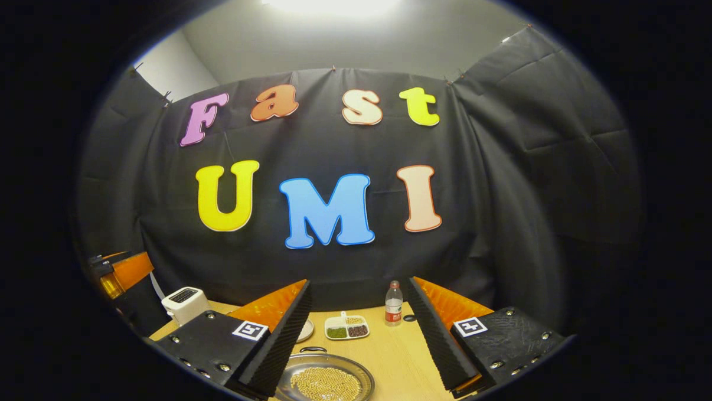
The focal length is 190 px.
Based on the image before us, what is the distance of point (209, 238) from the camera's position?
1.967 feet

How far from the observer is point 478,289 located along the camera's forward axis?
0.66 meters

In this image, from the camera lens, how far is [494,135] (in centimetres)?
61.2

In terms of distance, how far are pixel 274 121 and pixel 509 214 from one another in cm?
101.1

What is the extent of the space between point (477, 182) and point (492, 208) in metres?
0.15

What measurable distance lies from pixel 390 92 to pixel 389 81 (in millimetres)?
89

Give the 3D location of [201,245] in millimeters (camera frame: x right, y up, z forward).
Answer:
(-665, -218, 591)

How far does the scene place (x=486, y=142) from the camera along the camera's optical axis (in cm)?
65.4

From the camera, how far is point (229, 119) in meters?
0.61

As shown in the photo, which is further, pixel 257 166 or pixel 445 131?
pixel 445 131

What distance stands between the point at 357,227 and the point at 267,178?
1.287 ft

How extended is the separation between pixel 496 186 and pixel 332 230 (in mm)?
687

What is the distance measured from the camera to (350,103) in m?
0.69

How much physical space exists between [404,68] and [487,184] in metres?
0.84

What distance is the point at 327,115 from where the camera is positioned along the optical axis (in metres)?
0.67

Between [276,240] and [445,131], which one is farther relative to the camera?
[445,131]

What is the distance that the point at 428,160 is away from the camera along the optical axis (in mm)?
728

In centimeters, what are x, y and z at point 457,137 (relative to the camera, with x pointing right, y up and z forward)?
(47.3, 33.7, 75.1)

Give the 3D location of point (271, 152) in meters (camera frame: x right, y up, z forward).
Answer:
(-0.318, 0.205, 0.642)

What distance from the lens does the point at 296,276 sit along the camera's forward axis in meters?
0.67
